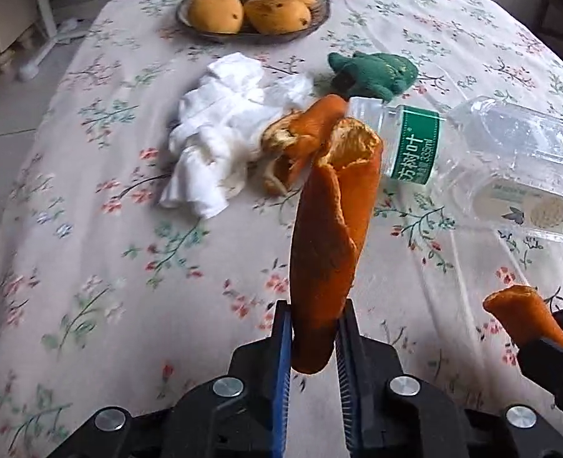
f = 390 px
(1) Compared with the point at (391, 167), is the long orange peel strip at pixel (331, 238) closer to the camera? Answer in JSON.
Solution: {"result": true}
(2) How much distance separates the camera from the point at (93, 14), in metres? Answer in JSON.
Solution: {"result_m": 1.270}
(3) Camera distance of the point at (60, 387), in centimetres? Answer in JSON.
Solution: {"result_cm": 13.5}
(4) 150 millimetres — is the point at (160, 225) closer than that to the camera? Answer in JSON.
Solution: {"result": false}
